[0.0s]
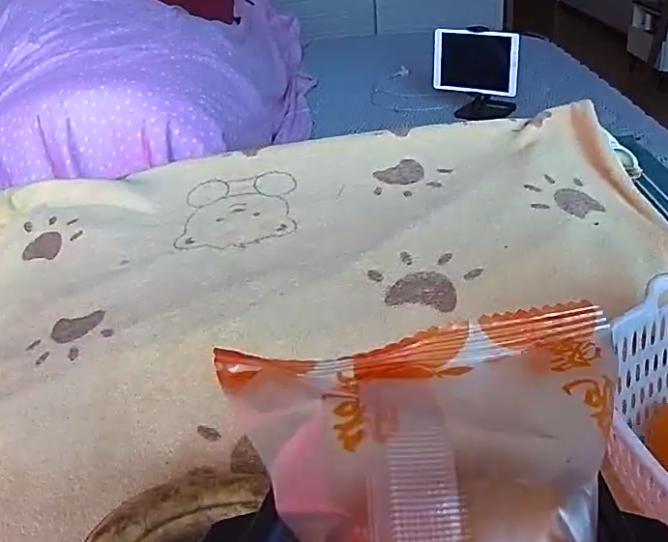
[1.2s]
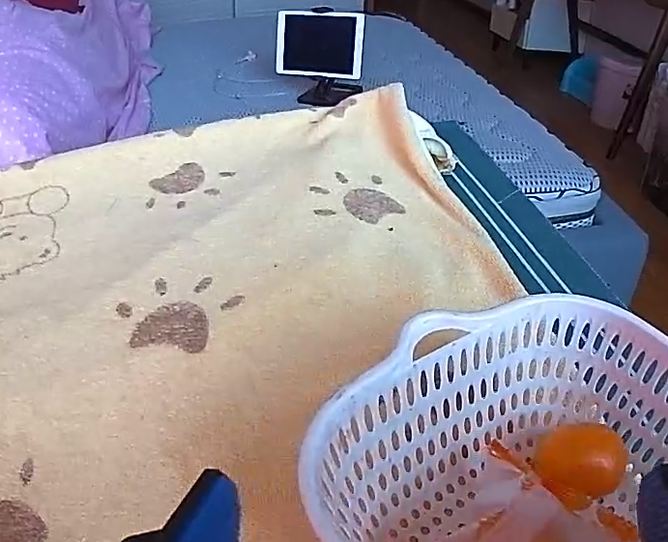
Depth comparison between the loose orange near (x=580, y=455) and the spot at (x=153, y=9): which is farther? the spot at (x=153, y=9)
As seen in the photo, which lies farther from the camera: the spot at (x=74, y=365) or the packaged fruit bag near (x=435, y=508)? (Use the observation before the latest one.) the spot at (x=74, y=365)
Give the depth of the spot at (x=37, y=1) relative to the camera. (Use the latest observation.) 55.3 inches
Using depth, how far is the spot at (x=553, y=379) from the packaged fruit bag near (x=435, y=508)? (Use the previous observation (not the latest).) 1.3 inches
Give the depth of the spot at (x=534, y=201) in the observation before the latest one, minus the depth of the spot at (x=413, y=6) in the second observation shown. -156.8 inches
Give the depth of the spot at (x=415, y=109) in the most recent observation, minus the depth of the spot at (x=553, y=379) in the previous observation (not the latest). 53.4 inches
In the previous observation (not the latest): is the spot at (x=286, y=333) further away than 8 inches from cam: yes
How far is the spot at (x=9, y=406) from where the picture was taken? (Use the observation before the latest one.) 13.1 inches
